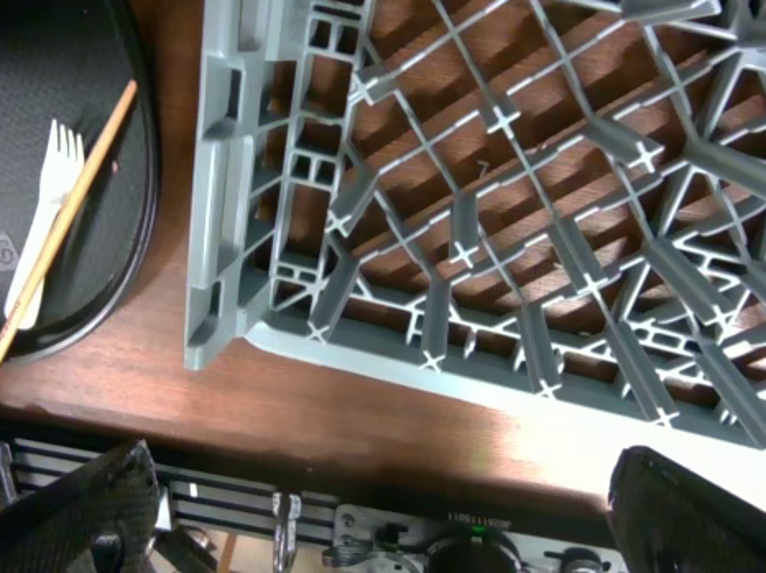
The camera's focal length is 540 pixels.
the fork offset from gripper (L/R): Left 0.19 meters
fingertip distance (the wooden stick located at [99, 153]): 0.29 meters
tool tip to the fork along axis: 0.25 meters
